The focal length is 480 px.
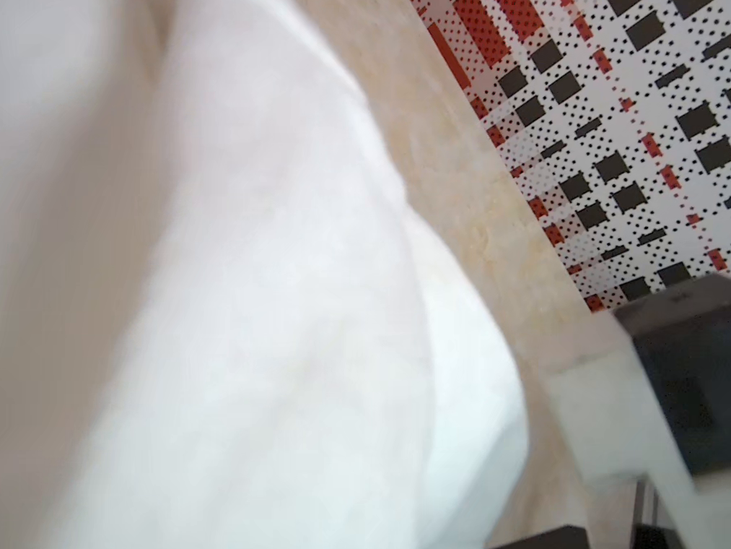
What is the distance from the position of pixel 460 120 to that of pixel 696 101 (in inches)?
7.15

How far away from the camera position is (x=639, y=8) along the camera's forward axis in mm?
400

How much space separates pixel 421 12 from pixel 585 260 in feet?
0.904

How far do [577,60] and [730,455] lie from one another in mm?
405

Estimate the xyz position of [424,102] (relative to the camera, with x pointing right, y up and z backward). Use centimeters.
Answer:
(4.4, 12.3, -37.9)

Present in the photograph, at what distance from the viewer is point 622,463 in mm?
107

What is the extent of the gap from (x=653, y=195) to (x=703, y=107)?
71 millimetres

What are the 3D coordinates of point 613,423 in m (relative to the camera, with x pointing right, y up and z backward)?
(0.051, -0.029, -0.106)

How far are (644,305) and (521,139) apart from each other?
39.6 centimetres

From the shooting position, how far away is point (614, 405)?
0.106 meters

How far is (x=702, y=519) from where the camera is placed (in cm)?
10.2

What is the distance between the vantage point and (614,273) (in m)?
0.484

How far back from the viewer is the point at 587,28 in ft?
1.382

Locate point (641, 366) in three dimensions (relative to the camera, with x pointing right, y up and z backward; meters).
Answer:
(0.055, -0.017, -0.103)

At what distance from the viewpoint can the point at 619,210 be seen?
462 millimetres

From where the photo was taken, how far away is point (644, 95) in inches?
16.57

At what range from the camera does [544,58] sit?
44.4 cm
